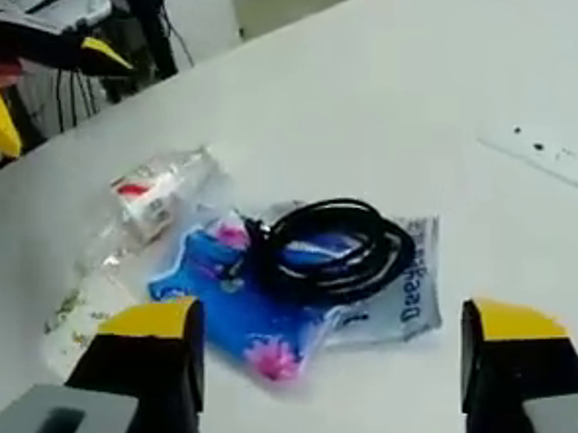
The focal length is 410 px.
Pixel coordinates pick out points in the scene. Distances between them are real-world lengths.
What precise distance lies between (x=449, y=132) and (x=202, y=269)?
27.6 cm

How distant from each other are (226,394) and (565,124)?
1.334 feet

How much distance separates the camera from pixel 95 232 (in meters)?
0.394

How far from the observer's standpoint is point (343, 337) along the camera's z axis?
26.3 cm

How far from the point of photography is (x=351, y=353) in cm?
26.4

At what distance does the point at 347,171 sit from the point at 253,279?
0.511 feet

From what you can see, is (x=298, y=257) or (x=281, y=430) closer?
(x=281, y=430)

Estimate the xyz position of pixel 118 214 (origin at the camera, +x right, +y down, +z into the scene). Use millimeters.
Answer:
(-147, 4, 339)

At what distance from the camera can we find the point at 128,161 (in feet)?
1.557

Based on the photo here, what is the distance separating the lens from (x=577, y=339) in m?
0.220

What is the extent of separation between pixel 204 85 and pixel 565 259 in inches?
20.23

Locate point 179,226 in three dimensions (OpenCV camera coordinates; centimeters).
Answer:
(-10.0, 1.2, 37.2)

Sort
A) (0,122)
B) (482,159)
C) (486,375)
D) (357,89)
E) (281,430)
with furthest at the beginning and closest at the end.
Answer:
(357,89) > (482,159) > (281,430) > (0,122) > (486,375)

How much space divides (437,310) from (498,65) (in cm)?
38.8

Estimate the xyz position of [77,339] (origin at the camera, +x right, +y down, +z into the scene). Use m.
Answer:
(-0.139, 0.090, 0.243)

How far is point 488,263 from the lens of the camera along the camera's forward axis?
0.283m

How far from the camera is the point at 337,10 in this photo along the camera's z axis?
707mm

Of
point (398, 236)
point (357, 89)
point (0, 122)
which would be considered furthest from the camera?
point (357, 89)

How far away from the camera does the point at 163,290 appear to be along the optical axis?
298mm

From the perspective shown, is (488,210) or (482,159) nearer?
(488,210)

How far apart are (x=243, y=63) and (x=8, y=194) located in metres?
0.407

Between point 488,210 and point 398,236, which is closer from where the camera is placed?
point 398,236

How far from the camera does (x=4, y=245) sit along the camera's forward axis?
0.401 m
